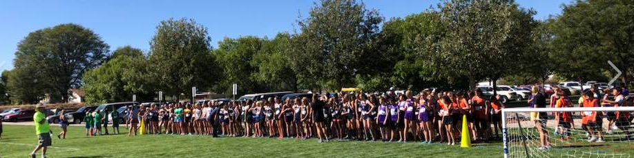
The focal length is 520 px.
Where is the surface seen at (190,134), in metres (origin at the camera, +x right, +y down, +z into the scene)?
(-4.83, 2.14, 19.91)

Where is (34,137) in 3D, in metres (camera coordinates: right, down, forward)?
(-12.24, 2.54, 22.50)

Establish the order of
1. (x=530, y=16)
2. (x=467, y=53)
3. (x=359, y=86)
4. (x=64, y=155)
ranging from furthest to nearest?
(x=359, y=86), (x=530, y=16), (x=467, y=53), (x=64, y=155)

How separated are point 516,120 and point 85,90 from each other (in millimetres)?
55418

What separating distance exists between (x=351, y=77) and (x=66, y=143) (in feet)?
43.8

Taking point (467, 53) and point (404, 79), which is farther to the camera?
point (404, 79)

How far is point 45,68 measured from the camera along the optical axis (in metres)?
72.7

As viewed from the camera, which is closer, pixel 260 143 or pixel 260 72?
pixel 260 143

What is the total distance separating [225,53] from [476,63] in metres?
44.3

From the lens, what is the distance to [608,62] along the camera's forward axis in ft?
88.1

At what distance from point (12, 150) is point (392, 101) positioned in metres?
12.2

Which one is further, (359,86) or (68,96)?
(68,96)

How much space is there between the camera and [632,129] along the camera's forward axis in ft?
37.2

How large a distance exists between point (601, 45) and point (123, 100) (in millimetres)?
42919

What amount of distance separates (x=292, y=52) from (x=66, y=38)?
59.9m

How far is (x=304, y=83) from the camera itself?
59.7 metres

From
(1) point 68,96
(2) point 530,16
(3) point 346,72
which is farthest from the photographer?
(1) point 68,96

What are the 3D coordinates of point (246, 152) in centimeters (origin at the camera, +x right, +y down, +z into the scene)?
(-173, 179, 1273)

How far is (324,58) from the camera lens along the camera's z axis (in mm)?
25406

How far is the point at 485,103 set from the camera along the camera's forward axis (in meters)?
12.5

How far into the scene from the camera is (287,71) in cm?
5275

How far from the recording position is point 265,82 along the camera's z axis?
5850cm

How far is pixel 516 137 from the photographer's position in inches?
419
